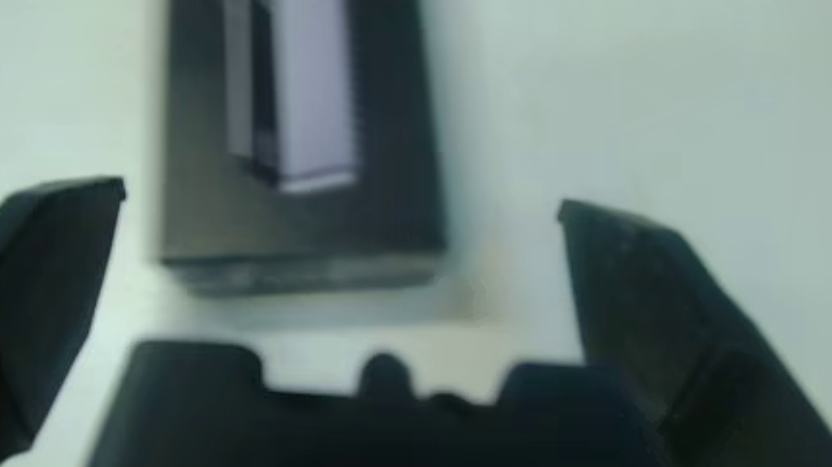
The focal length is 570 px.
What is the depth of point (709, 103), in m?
0.147
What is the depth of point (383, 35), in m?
0.131
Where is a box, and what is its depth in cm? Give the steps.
Position in the image: (302, 153)
Opposite edges: (169, 60), (422, 46)
Span in pixels = sqrt((422 - 169)^2 + (60 - 46)^2) = 253 px
Physical span: about 5.8 cm
Distance from the camera = focal length * physical span / span in pixels = 570 * 5.8 / 253 = 13.1 cm
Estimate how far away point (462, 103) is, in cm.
15.0
